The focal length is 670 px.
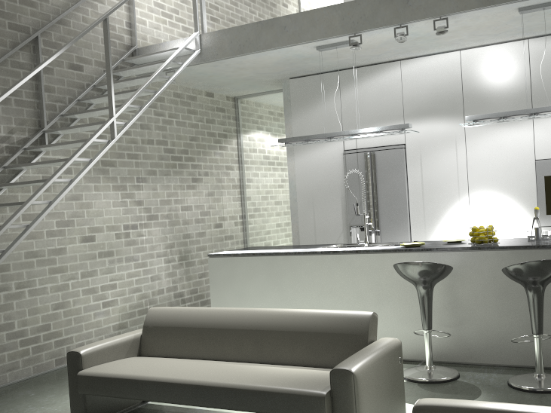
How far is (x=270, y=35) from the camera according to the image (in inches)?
266

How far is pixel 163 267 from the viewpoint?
25.8 feet

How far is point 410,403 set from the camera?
4.59 m

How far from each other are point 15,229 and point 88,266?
978 mm

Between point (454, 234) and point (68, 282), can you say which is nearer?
point (68, 282)

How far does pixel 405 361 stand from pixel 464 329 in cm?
60

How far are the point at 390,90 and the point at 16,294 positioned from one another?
15.0ft

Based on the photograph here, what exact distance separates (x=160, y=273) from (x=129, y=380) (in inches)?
145

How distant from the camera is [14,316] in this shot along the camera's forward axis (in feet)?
19.5

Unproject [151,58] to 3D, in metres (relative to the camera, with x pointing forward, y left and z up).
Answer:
(7.29, 1.35, 1.61)

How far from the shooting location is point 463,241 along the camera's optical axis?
6.18 meters

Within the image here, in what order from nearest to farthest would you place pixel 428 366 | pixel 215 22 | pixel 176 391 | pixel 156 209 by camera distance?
pixel 176 391 → pixel 428 366 → pixel 156 209 → pixel 215 22

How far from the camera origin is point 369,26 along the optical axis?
6.27 metres

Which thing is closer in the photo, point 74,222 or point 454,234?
point 74,222

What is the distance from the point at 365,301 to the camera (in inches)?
234

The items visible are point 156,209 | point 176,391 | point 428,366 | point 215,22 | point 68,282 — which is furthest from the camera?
point 215,22

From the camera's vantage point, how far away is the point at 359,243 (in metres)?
6.29

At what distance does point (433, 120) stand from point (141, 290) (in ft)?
12.4

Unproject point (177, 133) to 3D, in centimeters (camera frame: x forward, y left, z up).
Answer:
(825, 121, 91)

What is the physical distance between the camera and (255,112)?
30.6ft

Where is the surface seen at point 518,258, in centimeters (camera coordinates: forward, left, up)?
(532, -193, -41)

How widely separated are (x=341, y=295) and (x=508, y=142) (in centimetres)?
263

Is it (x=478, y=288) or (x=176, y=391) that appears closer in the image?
(x=176, y=391)
